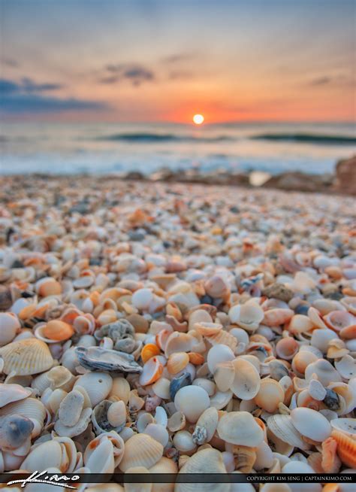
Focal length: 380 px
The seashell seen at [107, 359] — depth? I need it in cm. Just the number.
27.7
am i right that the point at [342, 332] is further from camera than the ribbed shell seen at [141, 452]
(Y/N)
Y
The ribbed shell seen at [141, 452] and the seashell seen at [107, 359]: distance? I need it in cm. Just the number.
7.3
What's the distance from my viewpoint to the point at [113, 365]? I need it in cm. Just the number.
27.1
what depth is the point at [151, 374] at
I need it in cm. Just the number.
27.4
